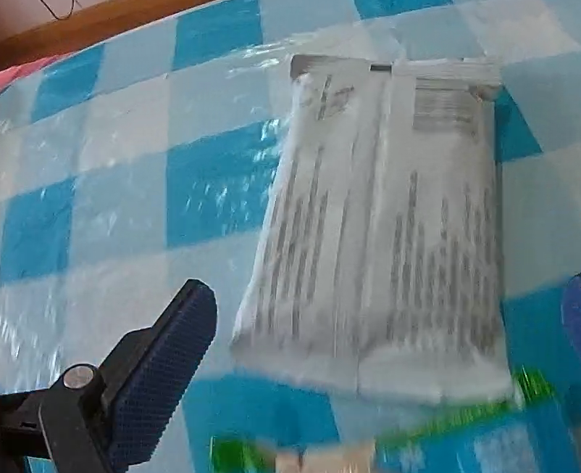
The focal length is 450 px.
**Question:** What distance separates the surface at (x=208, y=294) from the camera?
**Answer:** 11.7 cm

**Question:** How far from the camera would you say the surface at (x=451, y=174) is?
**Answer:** 14.8 cm

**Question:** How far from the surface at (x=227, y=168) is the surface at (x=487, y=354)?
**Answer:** 13.4 cm

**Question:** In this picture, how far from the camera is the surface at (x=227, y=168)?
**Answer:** 20.1 cm

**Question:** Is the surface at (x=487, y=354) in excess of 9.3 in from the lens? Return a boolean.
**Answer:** False

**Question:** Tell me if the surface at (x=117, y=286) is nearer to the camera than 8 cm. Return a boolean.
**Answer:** False

